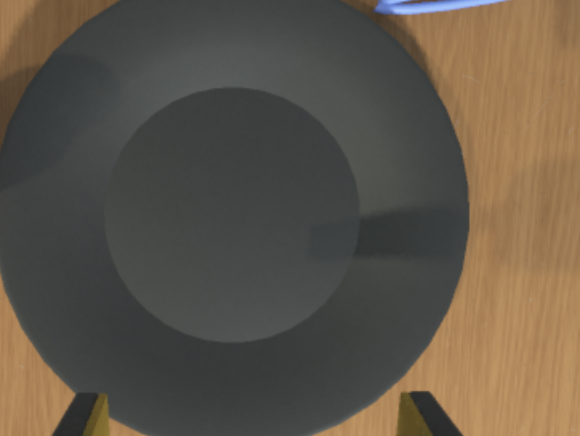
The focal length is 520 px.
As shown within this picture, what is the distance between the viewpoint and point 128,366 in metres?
0.237

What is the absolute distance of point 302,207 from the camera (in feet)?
0.827

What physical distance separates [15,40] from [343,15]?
15.3cm

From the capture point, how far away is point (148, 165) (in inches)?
9.50

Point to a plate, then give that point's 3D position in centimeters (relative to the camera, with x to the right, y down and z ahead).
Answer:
(231,210), at (-2.9, -0.4, 24.8)

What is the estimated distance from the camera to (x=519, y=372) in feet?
0.906

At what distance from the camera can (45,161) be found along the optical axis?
0.738ft

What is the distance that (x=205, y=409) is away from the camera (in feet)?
0.791

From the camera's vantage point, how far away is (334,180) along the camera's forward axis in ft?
0.831

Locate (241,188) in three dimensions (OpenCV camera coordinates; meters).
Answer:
(-0.024, -0.014, 0.248)

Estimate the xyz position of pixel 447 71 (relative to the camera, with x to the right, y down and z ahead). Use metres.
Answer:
(0.076, -0.071, 0.261)

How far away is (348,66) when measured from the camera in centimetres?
24.1
